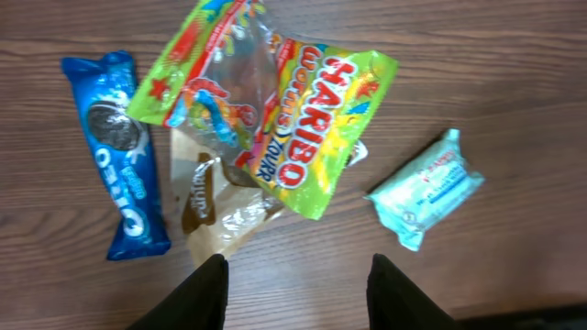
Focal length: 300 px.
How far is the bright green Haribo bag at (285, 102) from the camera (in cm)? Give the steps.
Real span ≈ 16.4 cm
Opposite edges: (173, 40), (355, 141)
Apparent span = sqrt((355 - 173)^2 + (141 - 40)^2) = 208 px
Distance = focal length * real span / apparent span = 300 * 16.4 / 208 = 23.7 cm
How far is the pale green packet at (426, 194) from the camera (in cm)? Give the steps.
Real span ≈ 10.7 cm
Opposite edges: (387, 227), (466, 163)
Apparent span = sqrt((466 - 387)^2 + (227 - 163)^2) = 102 px
Distance = focal length * real span / apparent span = 300 * 10.7 / 102 = 31.5 cm
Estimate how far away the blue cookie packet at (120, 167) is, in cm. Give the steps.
Real span ≈ 18.4 cm
Opposite edges: (96, 61), (141, 256)
Apparent span = sqrt((141 - 96)^2 + (256 - 61)^2) = 200 px
Distance = focal length * real span / apparent span = 300 * 18.4 / 200 = 27.6 cm
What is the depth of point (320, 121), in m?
0.237
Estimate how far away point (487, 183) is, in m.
0.361
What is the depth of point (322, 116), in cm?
23.6
